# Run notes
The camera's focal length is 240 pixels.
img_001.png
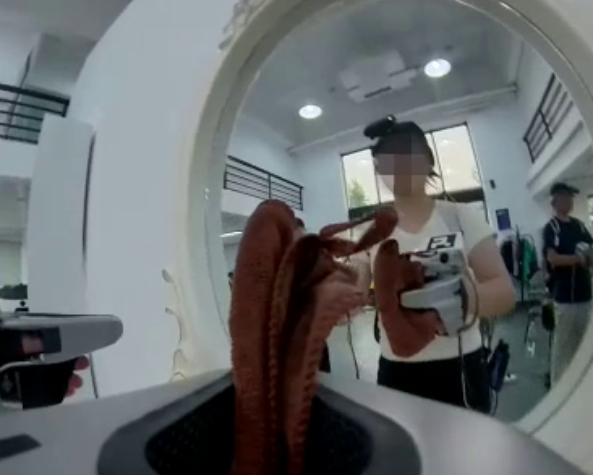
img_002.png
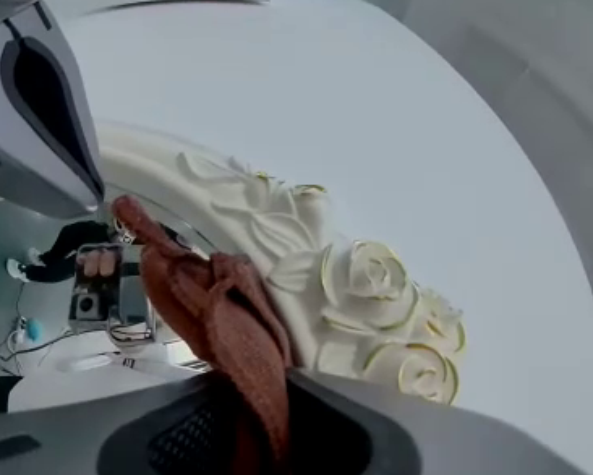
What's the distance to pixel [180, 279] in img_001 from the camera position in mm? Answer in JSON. {"value_mm": 323}
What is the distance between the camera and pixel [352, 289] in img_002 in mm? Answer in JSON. {"value_mm": 115}
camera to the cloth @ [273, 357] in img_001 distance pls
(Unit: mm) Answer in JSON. {"value_mm": 84}
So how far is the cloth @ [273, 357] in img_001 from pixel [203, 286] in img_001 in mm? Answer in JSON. {"value_mm": 266}
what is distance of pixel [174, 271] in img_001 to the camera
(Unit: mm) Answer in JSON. {"value_mm": 332}
